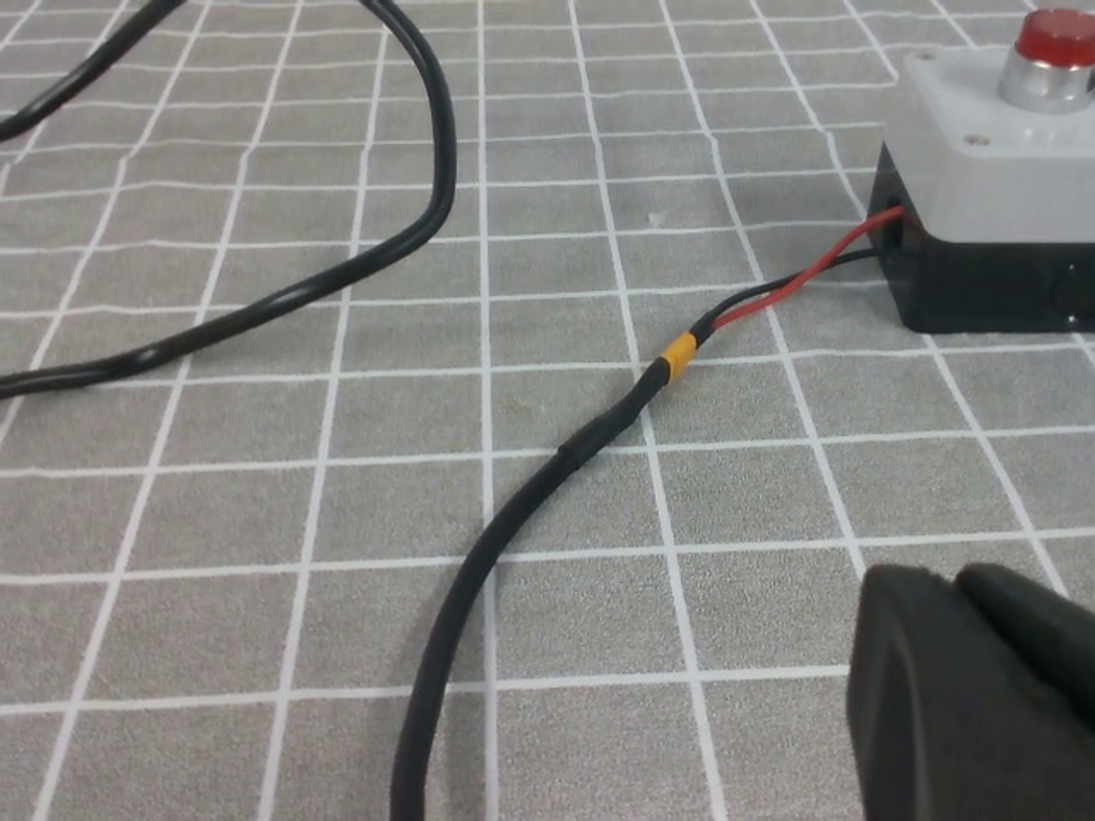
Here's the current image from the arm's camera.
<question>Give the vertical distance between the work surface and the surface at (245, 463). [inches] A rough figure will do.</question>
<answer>About 0 inches</answer>
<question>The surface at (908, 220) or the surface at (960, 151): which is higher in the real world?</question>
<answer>The surface at (960, 151)</answer>
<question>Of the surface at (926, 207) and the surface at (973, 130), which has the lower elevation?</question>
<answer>The surface at (926, 207)</answer>
